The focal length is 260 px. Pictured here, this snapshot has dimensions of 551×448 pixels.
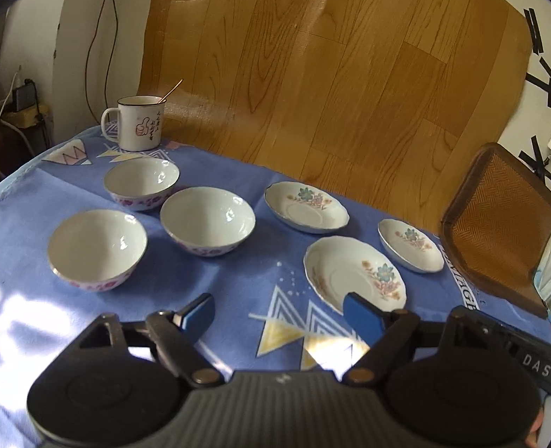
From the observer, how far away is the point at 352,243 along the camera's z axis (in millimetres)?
296

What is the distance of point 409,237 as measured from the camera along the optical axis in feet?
1.245

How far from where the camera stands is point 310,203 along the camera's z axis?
38.2 centimetres

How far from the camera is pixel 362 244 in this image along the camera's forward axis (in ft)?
0.973

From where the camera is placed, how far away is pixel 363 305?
119 millimetres

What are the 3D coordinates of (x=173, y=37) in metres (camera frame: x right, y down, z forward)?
(-0.209, -0.380, 0.400)

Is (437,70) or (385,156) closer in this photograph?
(437,70)

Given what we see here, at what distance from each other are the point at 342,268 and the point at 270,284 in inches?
3.50

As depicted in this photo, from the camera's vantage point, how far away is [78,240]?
18.6 centimetres

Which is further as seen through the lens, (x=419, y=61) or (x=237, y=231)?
(x=419, y=61)

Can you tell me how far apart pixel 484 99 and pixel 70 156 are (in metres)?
0.731

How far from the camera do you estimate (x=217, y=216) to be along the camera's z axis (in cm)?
27.7

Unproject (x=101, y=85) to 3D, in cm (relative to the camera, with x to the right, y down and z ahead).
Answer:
(-42.4, -34.1, 46.6)

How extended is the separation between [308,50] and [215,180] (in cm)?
28.1

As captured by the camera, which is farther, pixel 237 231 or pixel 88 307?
pixel 237 231

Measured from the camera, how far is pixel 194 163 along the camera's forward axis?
39.7 cm

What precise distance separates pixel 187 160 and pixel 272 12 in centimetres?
30.7
